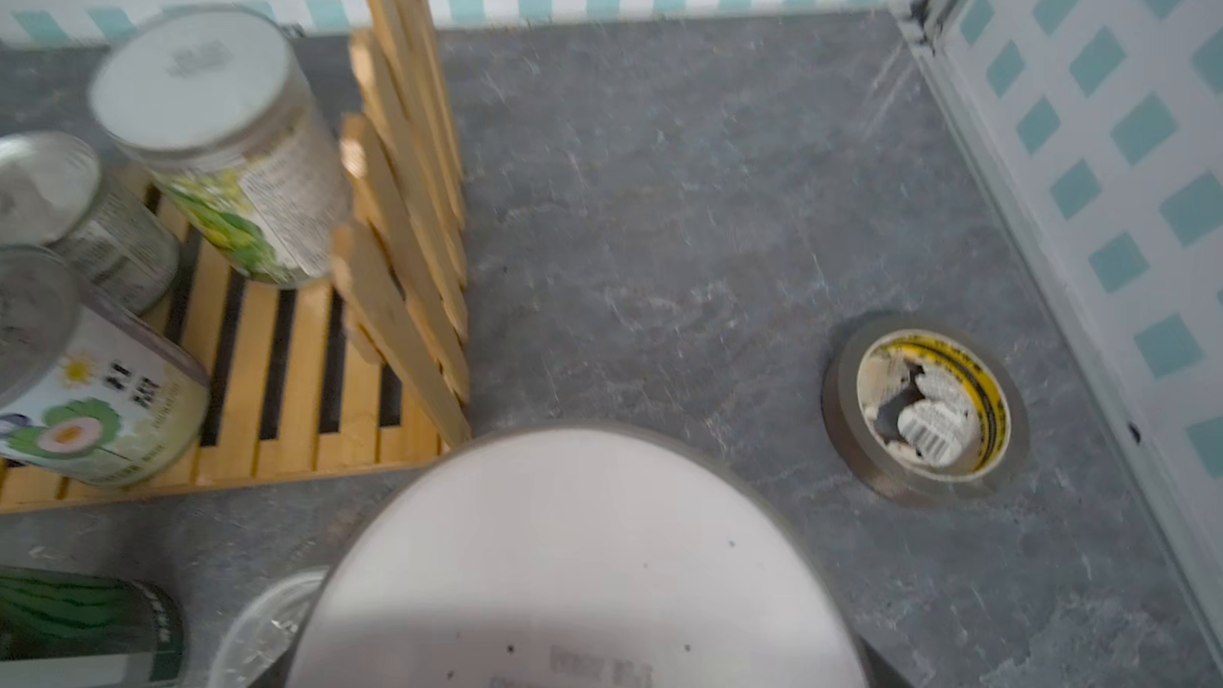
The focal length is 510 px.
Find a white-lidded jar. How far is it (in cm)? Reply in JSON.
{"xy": [199, 95], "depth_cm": 22.4}
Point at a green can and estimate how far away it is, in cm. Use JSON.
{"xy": [10, 672], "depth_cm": 16.5}
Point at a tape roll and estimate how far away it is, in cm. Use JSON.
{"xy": [908, 337], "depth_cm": 29.9}
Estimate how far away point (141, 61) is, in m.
0.233
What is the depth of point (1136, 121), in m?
0.328
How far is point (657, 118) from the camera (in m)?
0.392
